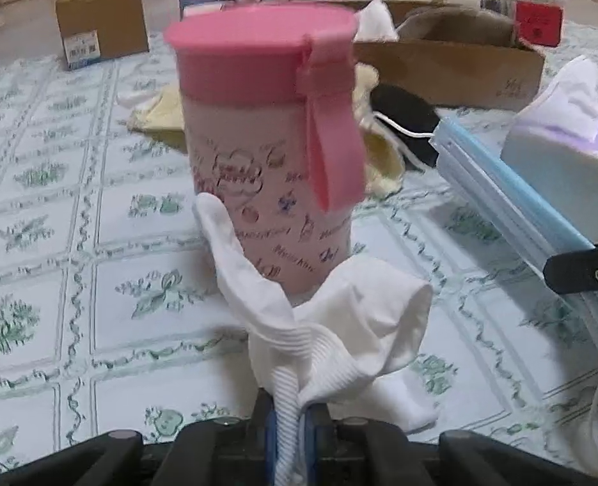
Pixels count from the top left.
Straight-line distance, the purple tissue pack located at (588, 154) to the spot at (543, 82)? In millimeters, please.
339 mm.
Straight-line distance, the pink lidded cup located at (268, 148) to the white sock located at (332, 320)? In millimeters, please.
91 mm.
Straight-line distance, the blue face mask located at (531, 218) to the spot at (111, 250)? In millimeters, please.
240 mm.
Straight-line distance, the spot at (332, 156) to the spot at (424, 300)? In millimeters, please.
76 mm.
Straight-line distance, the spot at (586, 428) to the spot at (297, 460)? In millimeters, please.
150 mm.
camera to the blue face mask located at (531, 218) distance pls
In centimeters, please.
22.4 cm.
